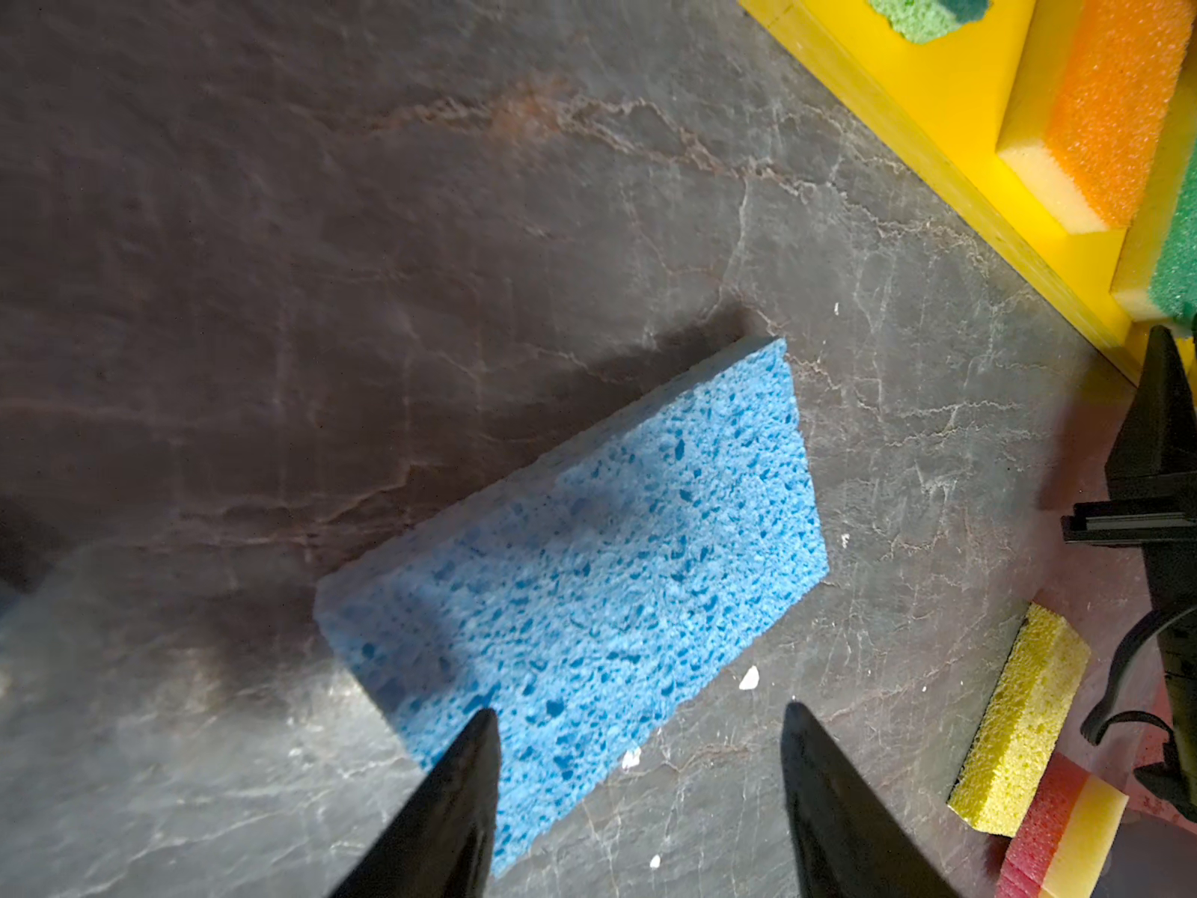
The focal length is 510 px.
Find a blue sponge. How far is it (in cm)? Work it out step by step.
Location: (583, 590)
Opposite edges: (400, 734), (802, 442)
Size in pixels = √((802 - 400)² + (734 - 442)²) = 497 px
Real size ≈ 11.7 cm
Distance from the camera = focal length · real size / size in pixels = 510 · 11.7 / 497 = 12.0 cm
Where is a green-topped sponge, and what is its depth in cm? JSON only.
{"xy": [1177, 251], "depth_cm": 23.1}
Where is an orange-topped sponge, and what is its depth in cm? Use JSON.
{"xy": [1097, 72], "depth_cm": 16.1}
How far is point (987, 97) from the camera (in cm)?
16.6
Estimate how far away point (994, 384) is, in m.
0.227
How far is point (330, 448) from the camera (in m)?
0.098
